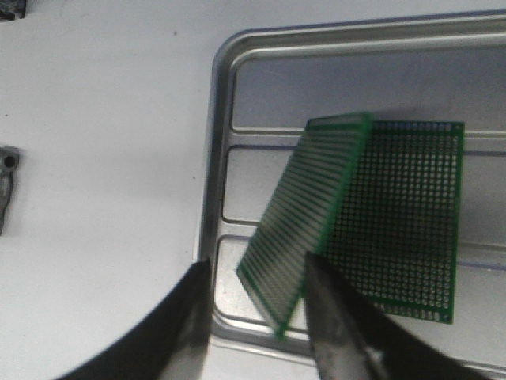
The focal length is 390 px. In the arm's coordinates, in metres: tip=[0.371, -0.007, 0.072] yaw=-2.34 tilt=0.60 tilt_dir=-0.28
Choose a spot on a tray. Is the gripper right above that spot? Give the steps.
Tray: pixel (415, 69)
Going straight down, the gripper lands at: (281, 280)
Gap right in the picture ≈ 0.053 m
Gap up in the picture ≈ 0.088 m
Picture right, in the arm's axes = (cos(yaw), sin(yaw)) = (cos(-2.34), sin(-2.34)) = (-0.696, -0.718)
Picture up, in the arm's axes = (-sin(yaw), cos(yaw)) = (0.718, -0.696)
Move = gap right · picture right + gap up · picture up = 0.053 · (-0.696, -0.718) + 0.088 · (0.718, -0.696) = (0.026, -0.099) m
New position = tip + move = (0.371, -0.007) + (0.026, -0.099) = (0.397, -0.106) m
Length of the move = √(0.026² + (-0.099)²) = 0.102 m
Lined up (within 0.02 m)? 0.102 ≥ 0.02, so no
